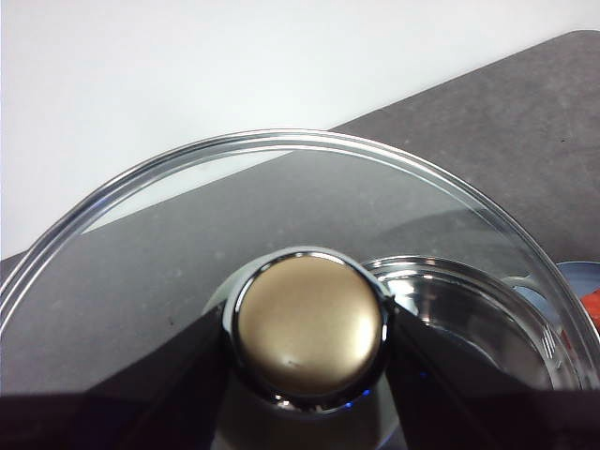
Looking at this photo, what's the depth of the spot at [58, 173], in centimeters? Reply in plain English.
Along the camera's viewing axis, the spot at [58, 173] is 65.8 cm out.
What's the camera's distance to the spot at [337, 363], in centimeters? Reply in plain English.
By my estimate, the spot at [337, 363] is 9.7 cm from the camera.
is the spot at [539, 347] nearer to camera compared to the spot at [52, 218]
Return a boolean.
True
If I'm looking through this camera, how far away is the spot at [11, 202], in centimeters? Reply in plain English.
The z-distance from the camera to the spot at [11, 202] is 65.2 cm.
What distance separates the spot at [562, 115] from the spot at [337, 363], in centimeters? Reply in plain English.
The spot at [562, 115] and the spot at [337, 363] are 84.8 cm apart.
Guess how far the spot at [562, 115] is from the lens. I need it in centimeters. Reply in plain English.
The camera is separated from the spot at [562, 115] by 77.3 cm.
